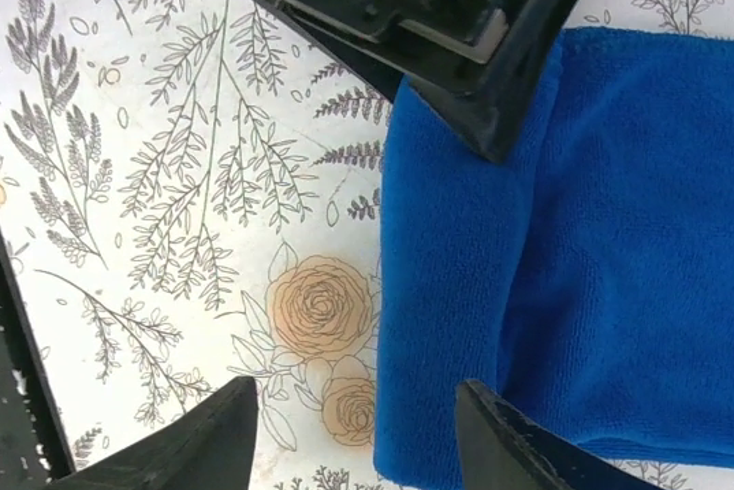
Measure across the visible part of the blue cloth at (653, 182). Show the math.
Actual size ≈ 14.7 cm
Endpoints: (653, 34), (653, 459)
Apparent size = 459 − 34 = 425 px
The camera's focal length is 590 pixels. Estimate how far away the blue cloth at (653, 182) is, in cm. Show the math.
Depth = focal length × actual size ÷ apparent size = 590 × 14.7 ÷ 425 = 20.4 cm
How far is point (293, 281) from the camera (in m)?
0.226
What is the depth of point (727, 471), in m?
0.217
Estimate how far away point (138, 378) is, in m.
0.232
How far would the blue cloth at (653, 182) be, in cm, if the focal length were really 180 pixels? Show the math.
Depth = focal length × actual size ÷ apparent size = 180 × 14.7 ÷ 425 = 6.2 cm
